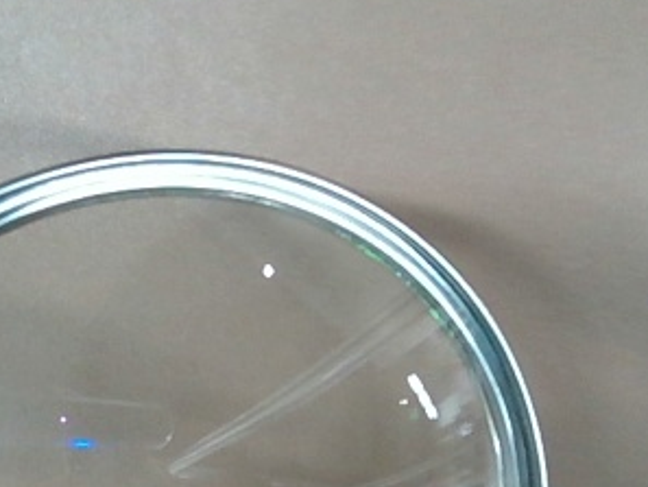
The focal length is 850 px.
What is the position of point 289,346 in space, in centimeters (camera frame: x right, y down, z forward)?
(-1.1, 3.3, 26.6)

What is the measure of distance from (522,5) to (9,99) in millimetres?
154

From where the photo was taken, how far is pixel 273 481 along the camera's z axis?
26.7cm

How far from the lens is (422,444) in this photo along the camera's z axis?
265mm

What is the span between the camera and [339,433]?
10.47 inches

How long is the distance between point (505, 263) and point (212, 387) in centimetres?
9.9

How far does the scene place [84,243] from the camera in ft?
0.863

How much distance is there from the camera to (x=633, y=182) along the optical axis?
25.7 cm

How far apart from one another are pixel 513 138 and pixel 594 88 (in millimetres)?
27

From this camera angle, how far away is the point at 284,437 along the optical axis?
26.6 centimetres

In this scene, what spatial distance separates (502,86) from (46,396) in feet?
0.556

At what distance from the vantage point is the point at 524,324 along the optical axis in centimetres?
26.3

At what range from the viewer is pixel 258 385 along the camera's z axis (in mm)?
266

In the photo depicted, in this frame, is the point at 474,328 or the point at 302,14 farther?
the point at 302,14

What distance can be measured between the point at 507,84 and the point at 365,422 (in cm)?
11.2

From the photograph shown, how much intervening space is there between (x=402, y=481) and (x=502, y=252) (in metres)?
0.079

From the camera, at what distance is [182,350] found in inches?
10.45

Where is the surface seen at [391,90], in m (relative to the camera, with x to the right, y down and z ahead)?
(0.020, -0.044, 0.258)

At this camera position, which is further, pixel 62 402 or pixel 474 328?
pixel 62 402

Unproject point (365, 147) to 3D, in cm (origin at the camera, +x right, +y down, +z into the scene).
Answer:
(1.3, -2.8, 26.0)
